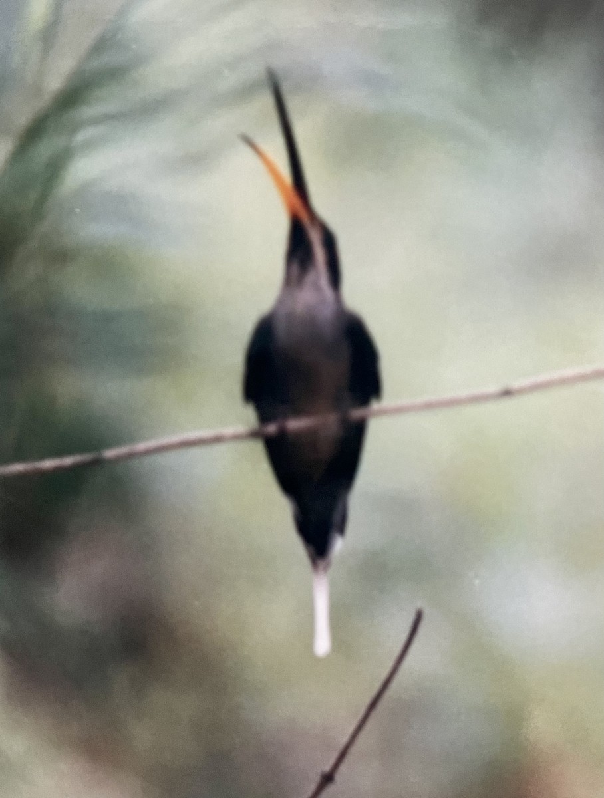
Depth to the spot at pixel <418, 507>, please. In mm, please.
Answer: 367 mm.
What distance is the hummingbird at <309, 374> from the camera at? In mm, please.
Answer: 368 mm.
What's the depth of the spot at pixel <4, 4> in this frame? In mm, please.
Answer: 386 mm.
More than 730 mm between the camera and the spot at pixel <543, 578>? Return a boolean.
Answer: False
